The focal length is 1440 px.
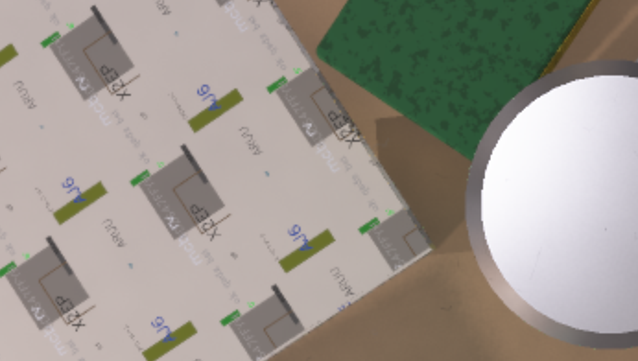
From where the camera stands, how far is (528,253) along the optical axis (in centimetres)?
32.3

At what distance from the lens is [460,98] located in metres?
0.415

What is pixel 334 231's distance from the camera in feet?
1.444

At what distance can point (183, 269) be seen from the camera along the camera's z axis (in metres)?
0.449

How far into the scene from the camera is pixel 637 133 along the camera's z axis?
31.9cm

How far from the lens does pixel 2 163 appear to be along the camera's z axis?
46.0 centimetres
